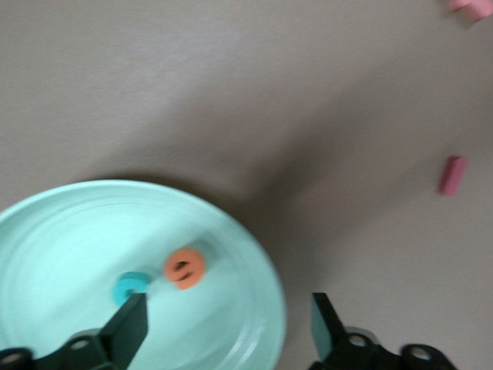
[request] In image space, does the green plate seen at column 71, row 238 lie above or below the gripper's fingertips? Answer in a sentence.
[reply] In the 2D image, the green plate seen at column 71, row 238 is above the gripper's fingertips.
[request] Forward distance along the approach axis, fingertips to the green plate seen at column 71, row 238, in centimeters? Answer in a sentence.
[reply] Ignoring sideways offset, the green plate seen at column 71, row 238 is ahead of the fingertips along the approach axis by 2.0 centimeters.
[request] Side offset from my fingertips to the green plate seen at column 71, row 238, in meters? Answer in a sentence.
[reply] Centering the tool tip on the green plate seen at column 71, row 238 calls for a sideways translation of 0.098 meters to the left.
